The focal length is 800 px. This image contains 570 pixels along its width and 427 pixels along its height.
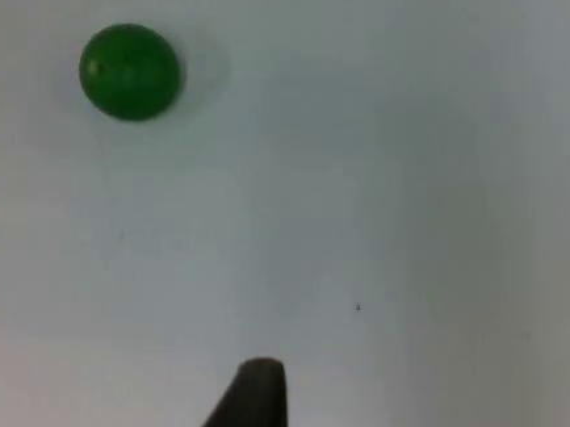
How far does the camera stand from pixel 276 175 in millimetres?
374

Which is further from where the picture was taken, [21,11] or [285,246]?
[21,11]

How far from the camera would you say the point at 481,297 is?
351 millimetres

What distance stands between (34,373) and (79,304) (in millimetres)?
35

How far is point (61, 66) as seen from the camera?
398 mm

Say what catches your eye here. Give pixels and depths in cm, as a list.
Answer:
- green ball (131, 71): 35.4 cm

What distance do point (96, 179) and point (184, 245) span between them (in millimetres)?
54

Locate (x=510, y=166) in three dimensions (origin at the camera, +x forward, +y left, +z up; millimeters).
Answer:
(363, -103, 22)

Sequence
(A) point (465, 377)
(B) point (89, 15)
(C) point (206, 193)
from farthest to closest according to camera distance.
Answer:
(B) point (89, 15) → (C) point (206, 193) → (A) point (465, 377)

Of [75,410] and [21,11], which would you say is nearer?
[75,410]

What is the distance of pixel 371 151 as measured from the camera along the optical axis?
14.63 inches

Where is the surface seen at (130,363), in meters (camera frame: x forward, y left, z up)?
(0.362, 0.068, -0.067)

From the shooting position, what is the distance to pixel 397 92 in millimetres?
377

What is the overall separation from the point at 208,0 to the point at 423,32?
108 millimetres

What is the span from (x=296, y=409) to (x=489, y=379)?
0.276 ft

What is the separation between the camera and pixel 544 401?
33.9 cm

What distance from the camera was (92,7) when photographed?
0.40 m

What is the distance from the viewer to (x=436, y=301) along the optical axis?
1.159 feet
